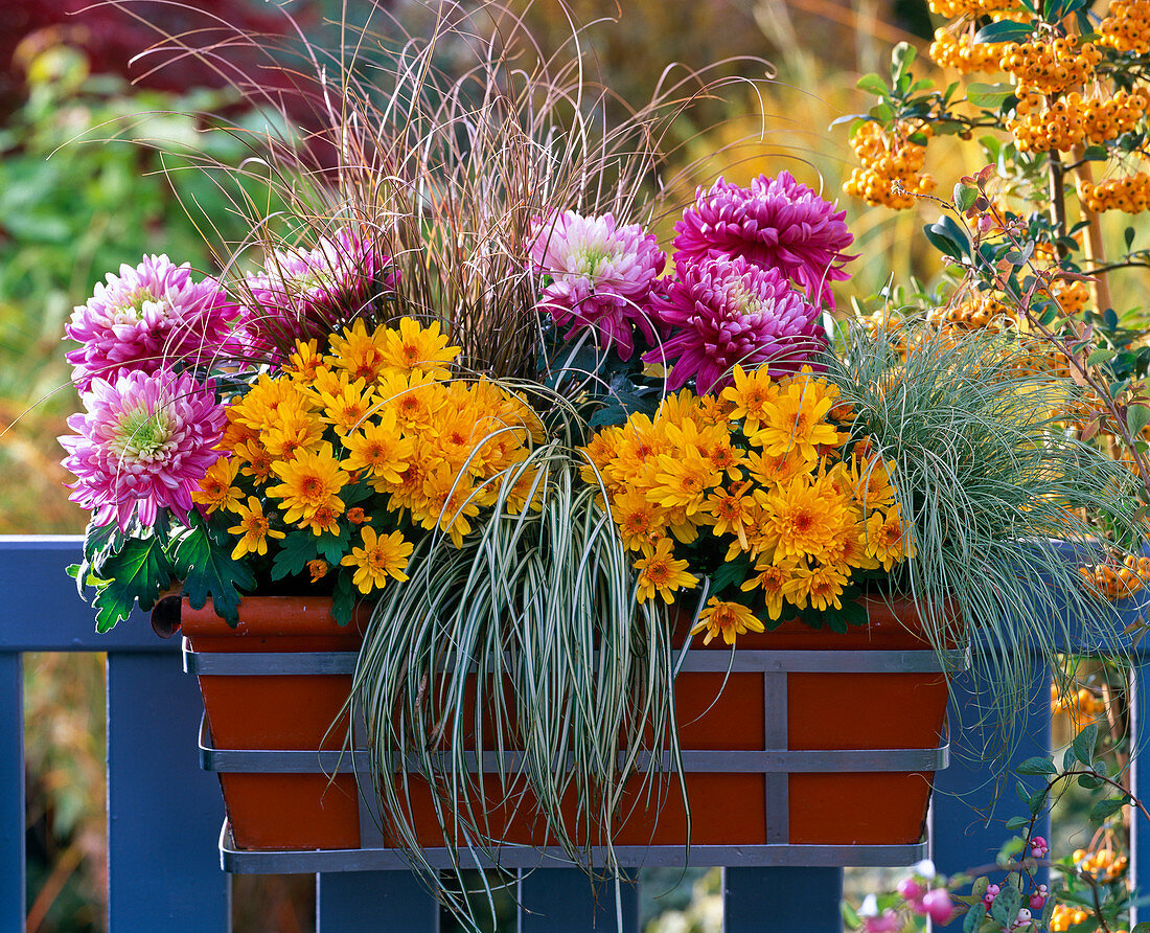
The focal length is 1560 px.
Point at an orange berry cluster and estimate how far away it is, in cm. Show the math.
Pixel: (1049, 65)
Endpoints: (999, 66), (1101, 60)
Size in the image = sqrt((1101 - 999)^2 + (66 - 60)^2) = 102 px
True size: about 8.5 cm
Depth = focal length * true size / size in the image = 1560 * 8.5 / 102 = 130.0 cm
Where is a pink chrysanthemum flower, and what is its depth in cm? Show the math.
Pixel: (768, 231)
Endpoints: (686, 210), (853, 256)
Size in the image = sqrt((853 - 686)^2 + (256 - 210)^2) = 173 px
True size: about 13.9 cm
Depth = focal length * true size / size in the image = 1560 * 13.9 / 173 = 125.3 cm
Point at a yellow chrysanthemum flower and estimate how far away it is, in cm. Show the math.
Pixel: (800, 418)
Endpoints: (767, 455), (829, 384)
Size in the image = sqrt((829 - 767)^2 + (455 - 384)^2) = 94 px
True size: about 6.7 cm
Depth = focal length * true size / size in the image = 1560 * 6.7 / 94 = 111.2 cm
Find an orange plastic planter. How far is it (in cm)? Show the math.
Pixel: (699, 729)
Endpoints: (210, 729), (935, 747)
Size in the image = sqrt((935 - 210)^2 + (747 - 729)^2) = 725 px
True size: about 54.0 cm
Depth = focal length * true size / size in the image = 1560 * 54.0 / 725 = 116.2 cm
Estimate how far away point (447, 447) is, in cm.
112.4
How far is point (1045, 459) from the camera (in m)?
1.19
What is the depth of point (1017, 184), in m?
1.45
